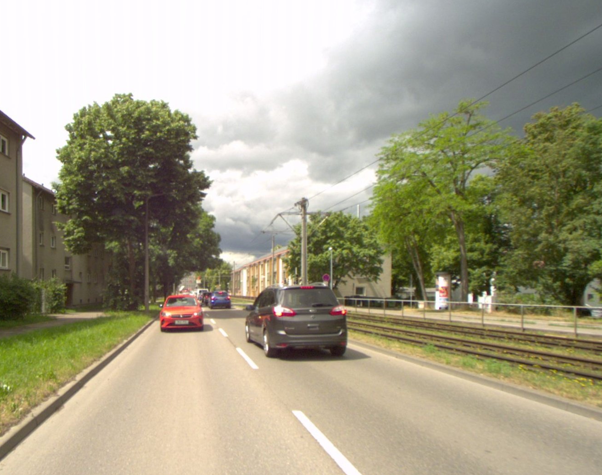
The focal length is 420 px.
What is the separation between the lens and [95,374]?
23.1 feet

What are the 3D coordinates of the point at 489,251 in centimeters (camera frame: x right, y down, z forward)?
(1642, 169, 4501)

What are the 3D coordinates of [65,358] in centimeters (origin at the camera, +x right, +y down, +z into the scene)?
(-486, 247, 751)

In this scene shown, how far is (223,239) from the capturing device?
4318cm

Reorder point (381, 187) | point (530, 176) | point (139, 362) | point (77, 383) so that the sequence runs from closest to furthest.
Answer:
point (77, 383) < point (139, 362) < point (381, 187) < point (530, 176)

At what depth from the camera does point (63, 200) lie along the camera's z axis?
26129 millimetres

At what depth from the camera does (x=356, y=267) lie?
54336 millimetres

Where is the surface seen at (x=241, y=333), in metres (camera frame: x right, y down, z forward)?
(-2.31, 3.65, 15.67)

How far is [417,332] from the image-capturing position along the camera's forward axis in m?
17.9

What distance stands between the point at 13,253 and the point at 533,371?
20.2m

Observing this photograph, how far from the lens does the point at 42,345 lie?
905 cm

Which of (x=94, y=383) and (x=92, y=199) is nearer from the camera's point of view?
(x=94, y=383)

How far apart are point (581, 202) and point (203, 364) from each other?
2920cm

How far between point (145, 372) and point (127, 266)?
20.2 m

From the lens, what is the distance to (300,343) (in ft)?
26.9

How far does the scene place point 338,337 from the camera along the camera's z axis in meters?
8.35

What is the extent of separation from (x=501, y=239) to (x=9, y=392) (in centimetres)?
4668

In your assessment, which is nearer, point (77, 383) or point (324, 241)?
point (77, 383)

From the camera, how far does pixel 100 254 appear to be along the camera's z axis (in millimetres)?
41712

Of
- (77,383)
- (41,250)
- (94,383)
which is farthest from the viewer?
(41,250)

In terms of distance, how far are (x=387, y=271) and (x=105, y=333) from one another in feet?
176

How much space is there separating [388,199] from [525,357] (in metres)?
24.3

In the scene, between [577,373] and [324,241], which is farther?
[324,241]
